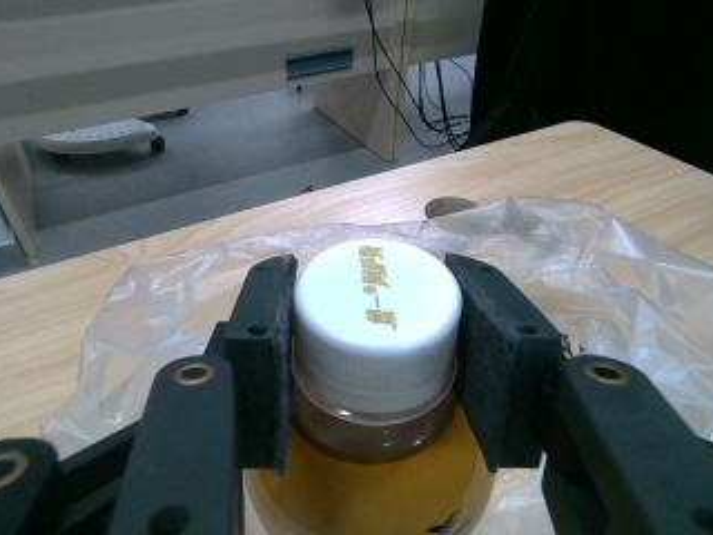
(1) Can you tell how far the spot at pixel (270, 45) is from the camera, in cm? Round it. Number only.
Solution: 127
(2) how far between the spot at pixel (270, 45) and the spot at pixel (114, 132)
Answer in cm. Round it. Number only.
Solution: 70
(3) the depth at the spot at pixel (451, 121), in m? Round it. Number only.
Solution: 1.75
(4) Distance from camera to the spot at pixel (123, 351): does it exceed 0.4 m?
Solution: no
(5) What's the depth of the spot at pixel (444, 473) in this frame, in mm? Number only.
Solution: 80
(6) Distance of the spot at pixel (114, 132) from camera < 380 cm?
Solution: yes
